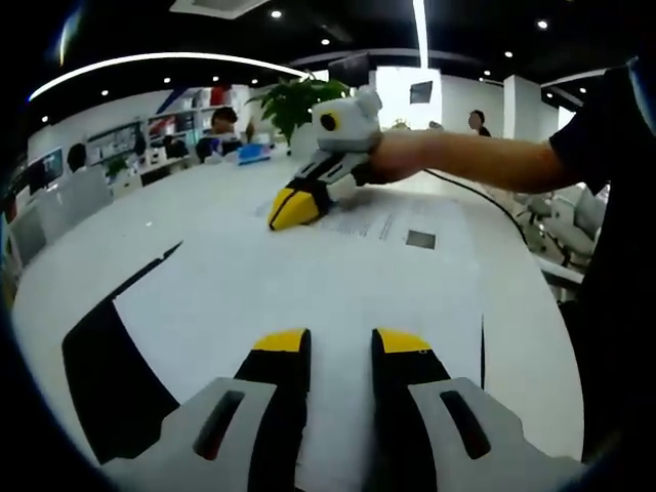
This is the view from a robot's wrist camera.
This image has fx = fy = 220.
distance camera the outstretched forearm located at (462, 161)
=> 0.25m
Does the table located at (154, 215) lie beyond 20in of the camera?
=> no
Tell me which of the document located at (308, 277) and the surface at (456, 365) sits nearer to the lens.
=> the surface at (456, 365)
